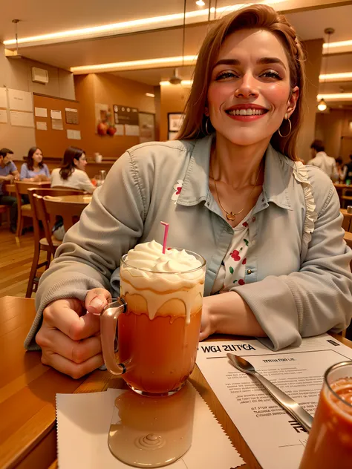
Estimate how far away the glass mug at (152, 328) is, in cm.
60.2
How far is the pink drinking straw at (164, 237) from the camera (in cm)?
65.3
